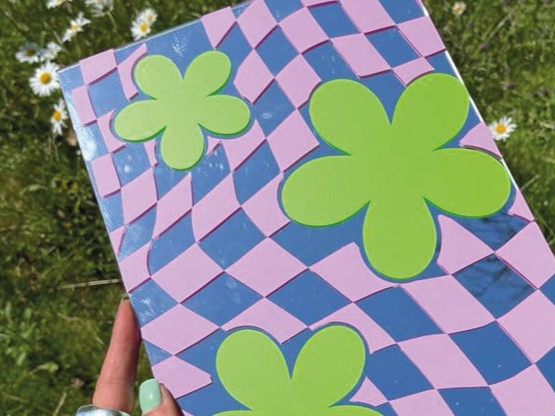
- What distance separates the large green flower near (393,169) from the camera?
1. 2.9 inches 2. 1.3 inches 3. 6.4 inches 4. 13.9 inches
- 4.
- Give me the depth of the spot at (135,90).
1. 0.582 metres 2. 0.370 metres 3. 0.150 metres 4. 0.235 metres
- 2.
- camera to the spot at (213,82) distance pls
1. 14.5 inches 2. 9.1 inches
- 1.
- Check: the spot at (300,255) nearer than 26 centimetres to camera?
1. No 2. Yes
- 1.
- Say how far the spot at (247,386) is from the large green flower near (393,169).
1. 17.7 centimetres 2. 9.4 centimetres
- 2.
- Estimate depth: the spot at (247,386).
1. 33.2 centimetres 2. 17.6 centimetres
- 1.
